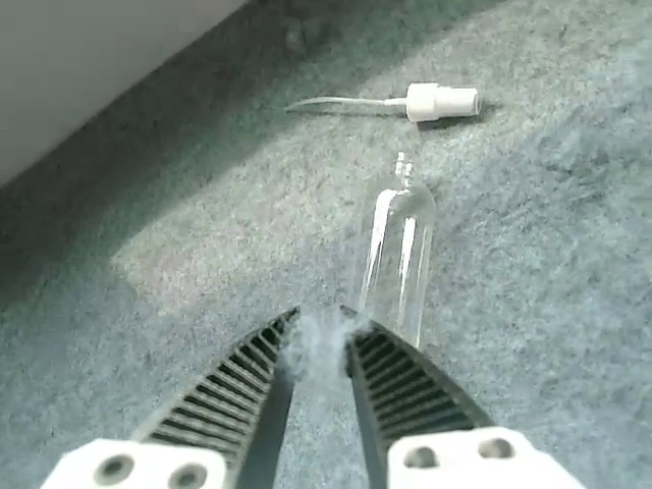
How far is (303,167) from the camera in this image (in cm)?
33.1

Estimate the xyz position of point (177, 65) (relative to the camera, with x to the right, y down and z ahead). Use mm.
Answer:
(-139, -166, 431)

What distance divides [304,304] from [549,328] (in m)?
0.14

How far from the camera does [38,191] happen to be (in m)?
0.47

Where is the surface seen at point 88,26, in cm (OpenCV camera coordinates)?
(-20.9, -18.9, 40.4)

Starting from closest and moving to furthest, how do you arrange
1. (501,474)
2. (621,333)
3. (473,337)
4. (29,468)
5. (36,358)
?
(501,474) < (621,333) < (473,337) < (29,468) < (36,358)

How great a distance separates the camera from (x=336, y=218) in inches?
12.02

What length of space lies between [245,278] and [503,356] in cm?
17.6

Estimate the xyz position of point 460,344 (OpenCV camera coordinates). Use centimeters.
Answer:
(7.2, 5.5, 24.7)

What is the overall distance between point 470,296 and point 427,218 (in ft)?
0.18

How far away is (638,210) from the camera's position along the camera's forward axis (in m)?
0.23

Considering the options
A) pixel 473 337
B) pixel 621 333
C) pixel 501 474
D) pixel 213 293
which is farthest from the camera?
pixel 213 293

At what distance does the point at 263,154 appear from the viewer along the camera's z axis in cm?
35.2

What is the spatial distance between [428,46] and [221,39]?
198 mm

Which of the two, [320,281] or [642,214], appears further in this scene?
[320,281]

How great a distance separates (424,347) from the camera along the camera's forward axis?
0.838ft

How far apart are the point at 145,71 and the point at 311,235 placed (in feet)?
0.92

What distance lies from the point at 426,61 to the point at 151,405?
0.31 metres

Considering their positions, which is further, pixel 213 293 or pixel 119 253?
pixel 119 253

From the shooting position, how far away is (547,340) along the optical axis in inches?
9.06

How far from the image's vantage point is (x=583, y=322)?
0.23 meters

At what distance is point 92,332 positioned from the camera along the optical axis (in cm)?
37.8

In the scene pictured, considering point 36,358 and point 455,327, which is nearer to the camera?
point 455,327
